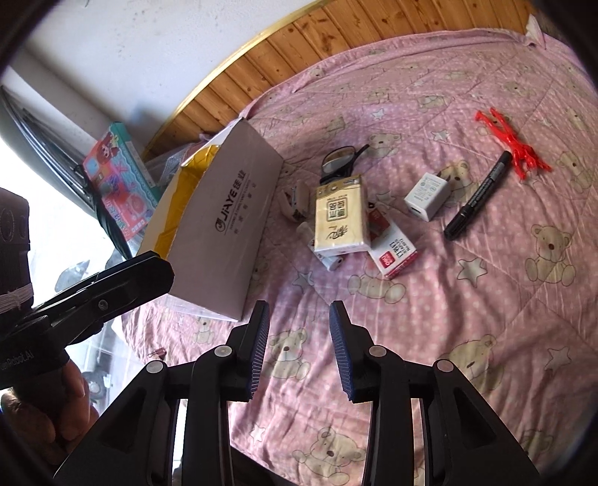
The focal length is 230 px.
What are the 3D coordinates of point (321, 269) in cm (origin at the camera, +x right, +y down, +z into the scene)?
(2.9, 2.4, 25.5)

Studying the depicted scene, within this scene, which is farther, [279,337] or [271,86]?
[271,86]

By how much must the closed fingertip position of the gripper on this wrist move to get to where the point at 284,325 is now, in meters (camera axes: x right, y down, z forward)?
(-0.014, 0.049, 0.117)

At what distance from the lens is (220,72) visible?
0.559 metres

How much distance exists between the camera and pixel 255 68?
1.770 feet

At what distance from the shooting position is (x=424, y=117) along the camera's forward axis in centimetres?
26.1

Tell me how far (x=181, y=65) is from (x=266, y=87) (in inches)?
12.93

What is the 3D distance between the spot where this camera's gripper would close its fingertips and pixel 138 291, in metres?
0.086

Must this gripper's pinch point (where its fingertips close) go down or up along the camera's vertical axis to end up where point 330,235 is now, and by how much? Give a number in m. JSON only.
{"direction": "up", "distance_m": 0.049}

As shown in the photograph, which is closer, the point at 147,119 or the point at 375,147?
the point at 375,147

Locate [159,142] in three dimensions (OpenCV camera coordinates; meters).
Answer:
(-0.657, -0.508, 0.887)

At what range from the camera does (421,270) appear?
18.5 centimetres

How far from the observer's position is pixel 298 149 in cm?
41.1

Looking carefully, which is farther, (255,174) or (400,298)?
(255,174)

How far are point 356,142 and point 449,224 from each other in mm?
202

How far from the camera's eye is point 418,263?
0.623ft

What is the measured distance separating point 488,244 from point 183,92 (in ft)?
3.139

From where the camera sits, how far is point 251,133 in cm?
35.4

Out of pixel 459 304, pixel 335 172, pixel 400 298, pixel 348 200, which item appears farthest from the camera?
pixel 335 172

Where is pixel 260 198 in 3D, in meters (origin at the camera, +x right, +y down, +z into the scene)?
(-0.055, -0.078, 0.355)

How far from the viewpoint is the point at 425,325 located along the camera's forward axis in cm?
16.1

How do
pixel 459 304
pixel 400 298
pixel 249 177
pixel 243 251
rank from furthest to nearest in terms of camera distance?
pixel 249 177 → pixel 243 251 → pixel 400 298 → pixel 459 304

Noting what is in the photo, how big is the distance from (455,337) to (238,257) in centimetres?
26.8

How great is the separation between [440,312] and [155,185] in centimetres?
102.6

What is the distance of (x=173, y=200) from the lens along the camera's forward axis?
45.4cm

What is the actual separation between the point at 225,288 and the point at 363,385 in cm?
24.1

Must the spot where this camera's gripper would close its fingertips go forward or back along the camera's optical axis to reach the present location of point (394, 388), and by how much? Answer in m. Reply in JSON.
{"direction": "back", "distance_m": 0.071}
